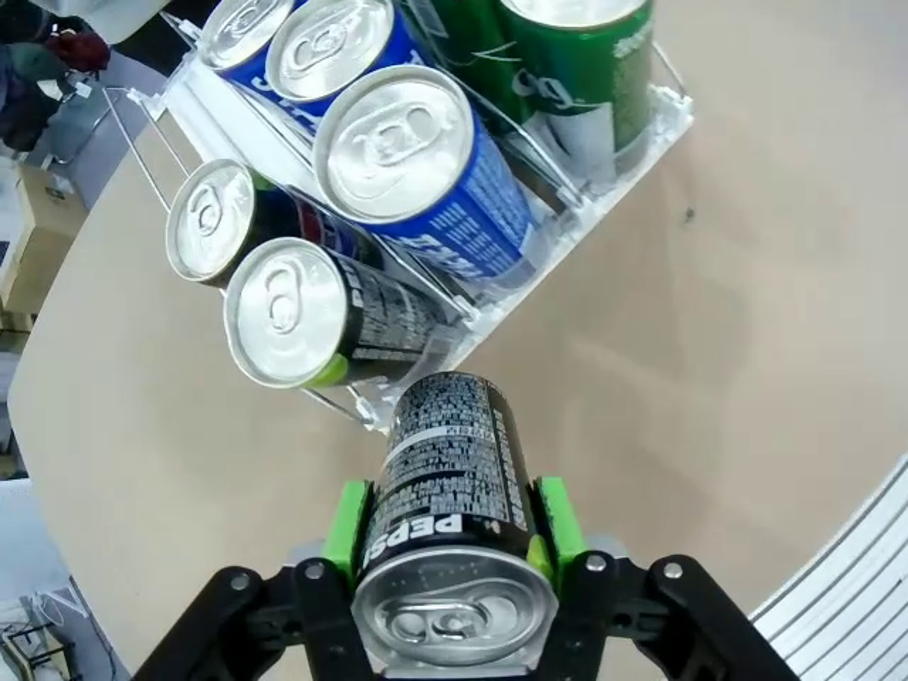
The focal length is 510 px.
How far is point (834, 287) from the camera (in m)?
0.220
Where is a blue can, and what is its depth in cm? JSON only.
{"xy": [412, 166], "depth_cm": 14.1}
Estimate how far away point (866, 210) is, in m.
0.214
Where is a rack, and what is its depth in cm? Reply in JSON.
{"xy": [247, 131], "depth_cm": 33.5}
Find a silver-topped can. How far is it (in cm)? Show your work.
Position in the image: (314, 318)
Edge pixels: (301, 386), (353, 261)
Apparent size = √((353 - 301)² + (386 - 261)²) = 135 px
Real size ≈ 4.7 cm
Depth = focal length · real size / apparent size = 510 · 4.7 / 135 = 17.8 cm
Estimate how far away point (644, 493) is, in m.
0.247
